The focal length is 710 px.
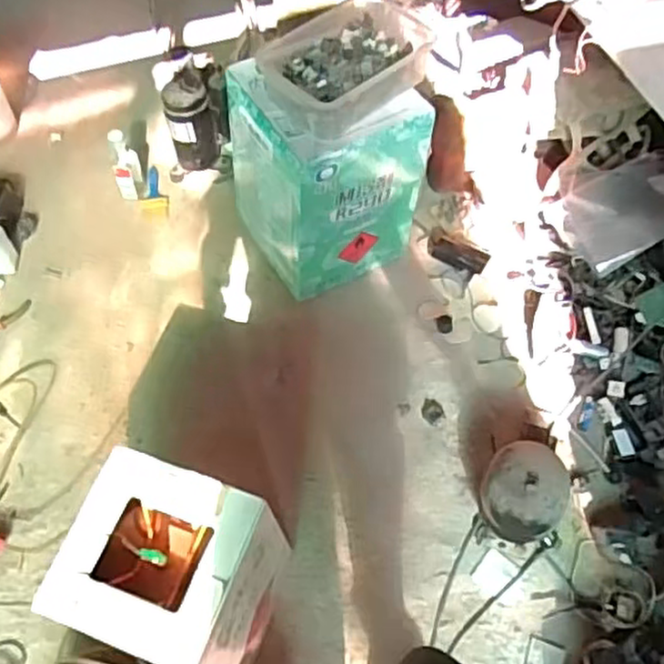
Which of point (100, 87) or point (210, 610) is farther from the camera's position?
point (100, 87)

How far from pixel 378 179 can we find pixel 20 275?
3.001 ft

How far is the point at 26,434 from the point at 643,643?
1274 millimetres

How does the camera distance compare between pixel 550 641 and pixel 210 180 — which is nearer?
pixel 550 641

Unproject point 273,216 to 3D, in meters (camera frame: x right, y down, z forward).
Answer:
(-0.125, -0.247, 1.520)

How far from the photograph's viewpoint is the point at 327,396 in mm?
1549

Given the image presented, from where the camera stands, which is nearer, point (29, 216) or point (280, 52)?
point (280, 52)

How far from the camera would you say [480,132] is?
1674 mm

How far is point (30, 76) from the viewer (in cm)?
204.6

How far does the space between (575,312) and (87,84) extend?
1.515 m

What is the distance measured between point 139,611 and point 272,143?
843 mm

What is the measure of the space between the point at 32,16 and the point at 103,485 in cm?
166.9

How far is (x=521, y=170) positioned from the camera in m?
1.668

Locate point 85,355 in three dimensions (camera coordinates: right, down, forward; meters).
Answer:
(-0.555, 0.052, 1.608)

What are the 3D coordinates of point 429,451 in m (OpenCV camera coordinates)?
(0.205, 0.251, 1.493)

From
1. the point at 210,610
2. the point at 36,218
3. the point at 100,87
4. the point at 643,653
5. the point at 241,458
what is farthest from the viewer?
the point at 100,87

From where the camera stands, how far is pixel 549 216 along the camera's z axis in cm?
160.4

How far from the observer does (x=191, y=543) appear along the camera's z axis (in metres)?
1.052

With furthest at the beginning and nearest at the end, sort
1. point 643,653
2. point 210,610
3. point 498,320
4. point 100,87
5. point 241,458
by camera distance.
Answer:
point 100,87
point 498,320
point 241,458
point 643,653
point 210,610

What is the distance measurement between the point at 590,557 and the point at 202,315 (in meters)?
0.975

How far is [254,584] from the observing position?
3.592 feet

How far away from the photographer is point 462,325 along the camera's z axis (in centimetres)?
160.8

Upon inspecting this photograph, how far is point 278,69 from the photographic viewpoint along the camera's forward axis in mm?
1341
